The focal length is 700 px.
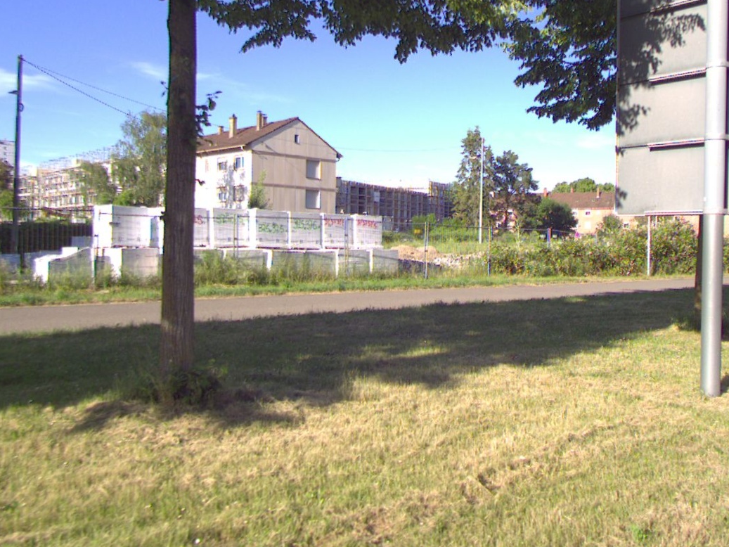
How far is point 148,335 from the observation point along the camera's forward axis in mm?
10040

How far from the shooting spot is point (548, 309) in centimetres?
1476

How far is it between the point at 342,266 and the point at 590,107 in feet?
29.5

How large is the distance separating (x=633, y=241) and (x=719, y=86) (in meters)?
25.7

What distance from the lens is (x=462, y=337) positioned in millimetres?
10984

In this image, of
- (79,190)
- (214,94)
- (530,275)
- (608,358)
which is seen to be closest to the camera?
(214,94)

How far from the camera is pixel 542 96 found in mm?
14645

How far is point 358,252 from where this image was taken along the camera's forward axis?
842 inches

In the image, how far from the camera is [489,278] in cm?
2271

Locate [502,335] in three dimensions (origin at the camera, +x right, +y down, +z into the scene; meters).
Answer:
(2.20, 0.94, 11.01)

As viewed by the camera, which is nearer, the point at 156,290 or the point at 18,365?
the point at 18,365

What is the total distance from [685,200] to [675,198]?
118 millimetres

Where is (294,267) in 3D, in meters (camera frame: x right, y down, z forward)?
(-1.92, -0.16, 19.31)

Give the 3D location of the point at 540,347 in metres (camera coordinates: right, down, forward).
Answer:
(2.56, 1.03, 10.12)

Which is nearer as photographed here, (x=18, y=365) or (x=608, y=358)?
(x=18, y=365)

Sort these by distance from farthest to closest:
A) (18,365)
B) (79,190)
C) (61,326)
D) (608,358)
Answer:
(79,190) > (61,326) > (608,358) > (18,365)

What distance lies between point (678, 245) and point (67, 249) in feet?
87.1

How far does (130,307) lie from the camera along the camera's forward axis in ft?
45.2

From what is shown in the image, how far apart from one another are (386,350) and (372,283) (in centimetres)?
1008

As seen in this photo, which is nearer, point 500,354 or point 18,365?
point 18,365

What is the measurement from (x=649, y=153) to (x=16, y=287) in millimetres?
12819

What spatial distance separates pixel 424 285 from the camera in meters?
20.7

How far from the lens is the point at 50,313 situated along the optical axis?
12591mm
